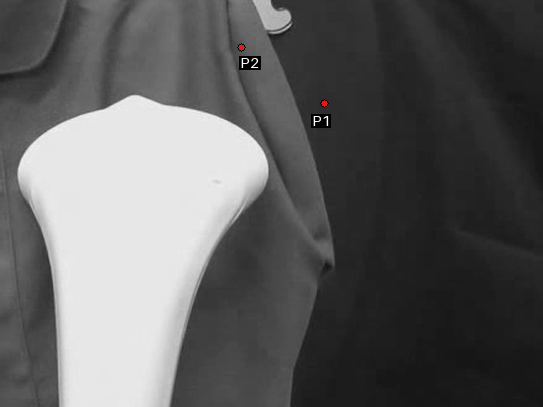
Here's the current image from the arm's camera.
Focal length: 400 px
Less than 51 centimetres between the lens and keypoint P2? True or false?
True.
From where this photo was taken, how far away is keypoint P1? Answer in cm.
96.8 centimetres.
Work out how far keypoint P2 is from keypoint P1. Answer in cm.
78.1 centimetres.
